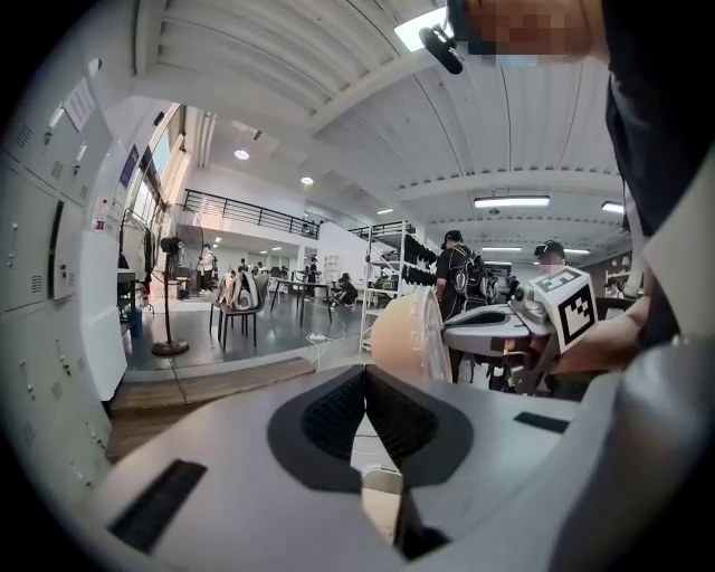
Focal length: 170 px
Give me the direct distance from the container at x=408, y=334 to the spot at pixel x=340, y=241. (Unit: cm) 694.1 centimetres.
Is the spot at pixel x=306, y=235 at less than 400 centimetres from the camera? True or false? False.
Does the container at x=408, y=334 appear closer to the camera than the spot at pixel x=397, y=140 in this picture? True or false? True.
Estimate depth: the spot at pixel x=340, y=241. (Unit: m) 6.796 metres.
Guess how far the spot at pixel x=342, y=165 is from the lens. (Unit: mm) 2012 millimetres.
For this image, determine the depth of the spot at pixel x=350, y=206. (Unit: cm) 743.4 centimetres.
